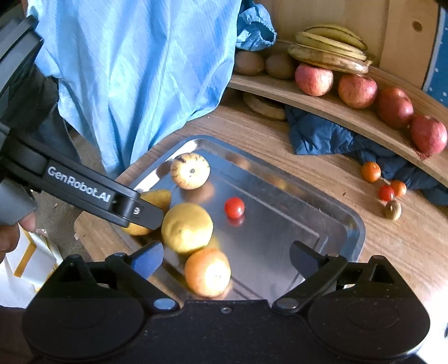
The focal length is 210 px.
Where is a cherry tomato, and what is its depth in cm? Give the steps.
Position in the image: (234, 207)
Edge pixels: (234, 196), (234, 220)
Apparent span = 220 - 196 = 24 px
Physical span ≈ 2.7 cm
Distance from the camera = focal length · physical span / apparent span = 210 · 2.7 / 24 = 23.6 cm
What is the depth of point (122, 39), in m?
0.215
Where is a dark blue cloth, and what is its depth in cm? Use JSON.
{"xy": [322, 134], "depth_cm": 29.1}
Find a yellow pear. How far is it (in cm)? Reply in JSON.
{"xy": [157, 197], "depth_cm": 23.7}
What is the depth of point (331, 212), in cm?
24.3
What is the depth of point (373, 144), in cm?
25.4
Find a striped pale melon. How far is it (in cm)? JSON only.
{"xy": [190, 171], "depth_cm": 26.2}
